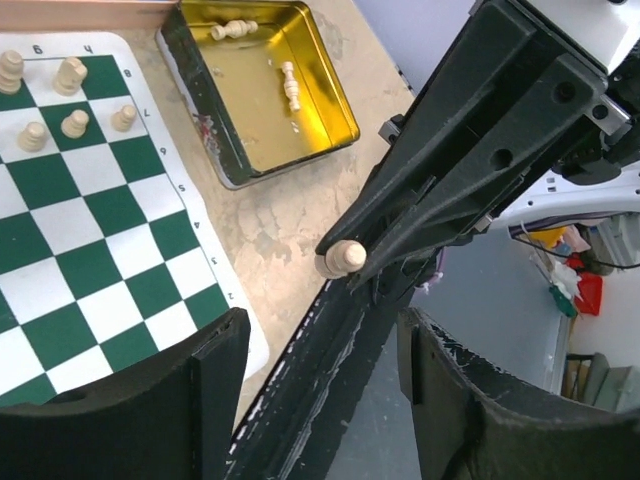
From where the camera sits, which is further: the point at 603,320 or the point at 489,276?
the point at 603,320

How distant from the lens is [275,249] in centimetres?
46.3

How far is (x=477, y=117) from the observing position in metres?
0.181

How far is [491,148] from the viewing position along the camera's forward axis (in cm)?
16.9

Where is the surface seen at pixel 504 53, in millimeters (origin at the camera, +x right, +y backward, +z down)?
(72, -163, -73)

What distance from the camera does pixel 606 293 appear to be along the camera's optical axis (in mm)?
2663

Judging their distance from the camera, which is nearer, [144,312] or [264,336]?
[144,312]

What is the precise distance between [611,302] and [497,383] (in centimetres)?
313.4

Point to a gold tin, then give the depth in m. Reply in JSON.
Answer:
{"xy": [326, 94], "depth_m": 0.520}

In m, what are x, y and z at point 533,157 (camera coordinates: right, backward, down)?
(0.087, -0.169, -0.034)

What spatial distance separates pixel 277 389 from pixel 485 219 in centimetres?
28.9

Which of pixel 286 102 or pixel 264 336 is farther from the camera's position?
pixel 286 102

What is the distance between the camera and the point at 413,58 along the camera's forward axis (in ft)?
2.319

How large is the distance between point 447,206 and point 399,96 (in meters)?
0.551

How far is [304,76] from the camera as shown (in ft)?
1.747

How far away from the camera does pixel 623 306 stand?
2.515 m

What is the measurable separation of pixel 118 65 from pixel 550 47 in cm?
36.1

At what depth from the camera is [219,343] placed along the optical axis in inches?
4.33
